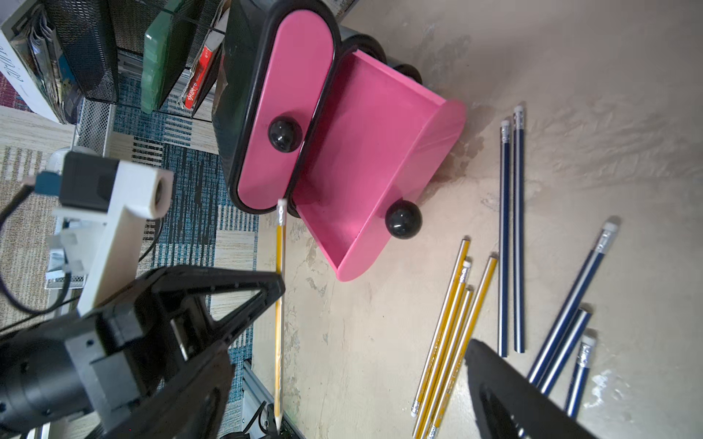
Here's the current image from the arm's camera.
range to the thin yellow wooden pencil at column 465, row 241 from gripper tips: 18.9 centimeters
